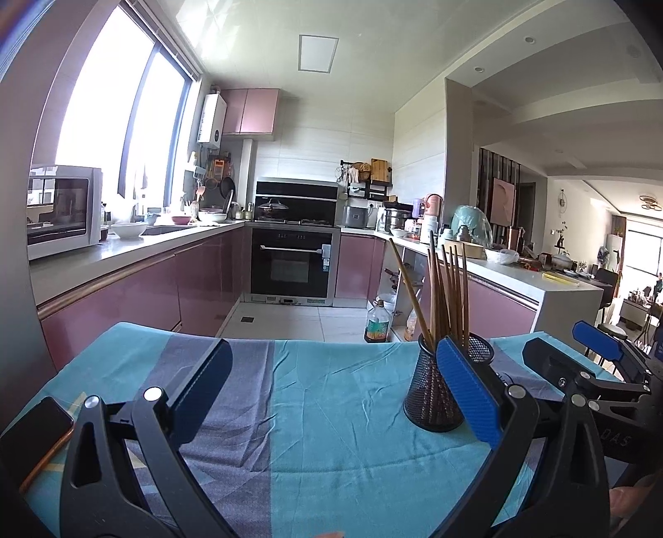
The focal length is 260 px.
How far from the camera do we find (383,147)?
2747 millimetres

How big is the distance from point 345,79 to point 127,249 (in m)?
2.343

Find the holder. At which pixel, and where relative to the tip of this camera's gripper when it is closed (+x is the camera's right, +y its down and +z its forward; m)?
[435,385], offset (0.108, 0.091, 0.102)

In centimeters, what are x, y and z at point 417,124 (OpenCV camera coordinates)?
(80.7, -136.8, 208.0)

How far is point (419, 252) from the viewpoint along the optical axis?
150.3 cm

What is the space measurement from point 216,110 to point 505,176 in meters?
3.889

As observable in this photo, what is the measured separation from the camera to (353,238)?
2367 millimetres

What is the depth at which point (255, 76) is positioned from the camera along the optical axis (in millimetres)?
1893

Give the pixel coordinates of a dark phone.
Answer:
(33, 439)

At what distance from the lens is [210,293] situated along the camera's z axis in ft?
4.641

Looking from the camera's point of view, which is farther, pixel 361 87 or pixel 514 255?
pixel 361 87

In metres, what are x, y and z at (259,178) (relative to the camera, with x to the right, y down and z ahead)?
(-0.811, -0.967, 2.587)

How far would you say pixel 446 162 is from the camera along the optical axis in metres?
1.668

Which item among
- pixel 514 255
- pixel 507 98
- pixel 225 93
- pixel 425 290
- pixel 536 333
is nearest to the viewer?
pixel 536 333

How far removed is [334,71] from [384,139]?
1117mm

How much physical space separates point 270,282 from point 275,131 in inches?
66.73

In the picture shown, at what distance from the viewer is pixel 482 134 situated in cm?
253.2

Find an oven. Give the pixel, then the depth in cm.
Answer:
(292,269), 237.5 cm

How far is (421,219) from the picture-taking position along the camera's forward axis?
1.913 metres

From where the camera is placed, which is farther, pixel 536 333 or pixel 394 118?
pixel 394 118
